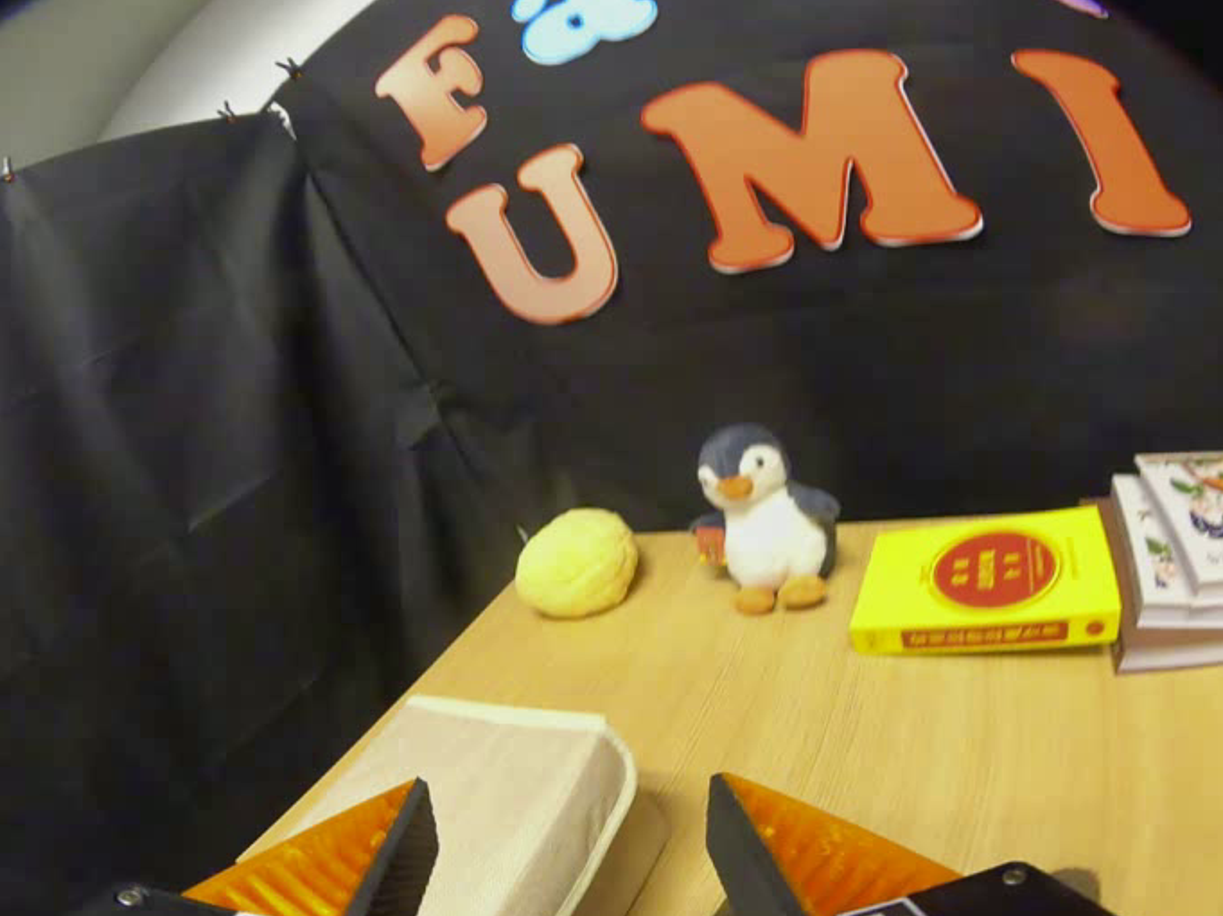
1. Report the depth value at the yellow book. (Unit: cm)
45.6
2. I'm about to grab the yellow bun-shaped toy. How wide is it (cm)?
15.7
3. What's the depth to the plush penguin (cm)?
62.2
